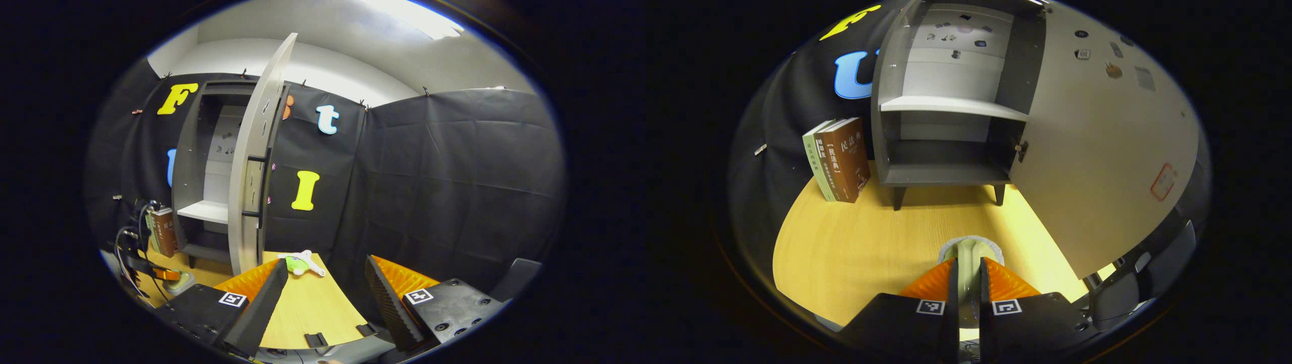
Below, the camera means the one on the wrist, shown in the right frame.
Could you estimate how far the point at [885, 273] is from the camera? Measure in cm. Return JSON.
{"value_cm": 27.2}
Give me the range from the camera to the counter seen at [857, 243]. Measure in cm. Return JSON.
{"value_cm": 31.5}
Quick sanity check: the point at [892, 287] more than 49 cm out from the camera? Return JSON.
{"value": false}
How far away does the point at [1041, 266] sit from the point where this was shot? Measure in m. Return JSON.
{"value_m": 0.343}
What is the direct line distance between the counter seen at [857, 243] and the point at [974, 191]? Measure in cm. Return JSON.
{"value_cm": 41.9}
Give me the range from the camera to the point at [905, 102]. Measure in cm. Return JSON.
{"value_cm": 27.8}
